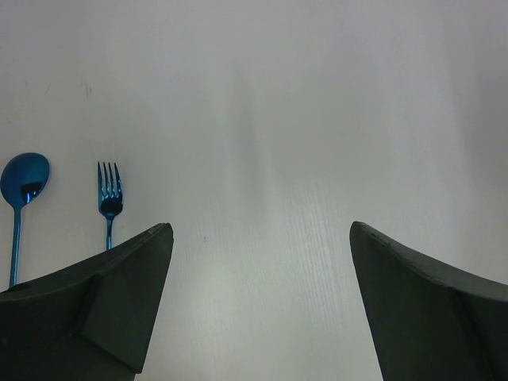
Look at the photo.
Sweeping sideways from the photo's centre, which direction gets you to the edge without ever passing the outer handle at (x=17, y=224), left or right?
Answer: Right.
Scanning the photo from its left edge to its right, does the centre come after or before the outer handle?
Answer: After.
